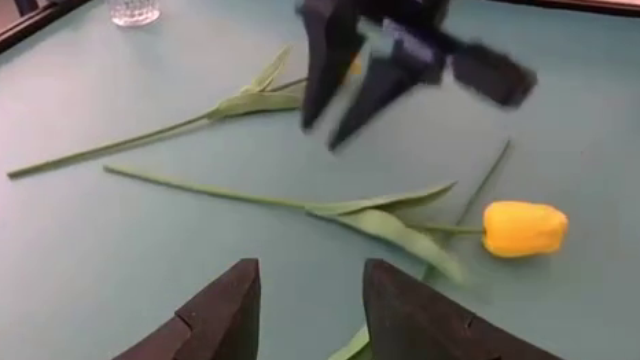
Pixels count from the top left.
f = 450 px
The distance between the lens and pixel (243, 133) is 38.4 centimetres.
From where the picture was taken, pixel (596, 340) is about 26.1 centimetres away.
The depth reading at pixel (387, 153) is 37.3 centimetres.
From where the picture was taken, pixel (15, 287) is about 25.8 centimetres away.
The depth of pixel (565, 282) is 28.8 centimetres.
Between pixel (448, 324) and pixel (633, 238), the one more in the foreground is pixel (448, 324).
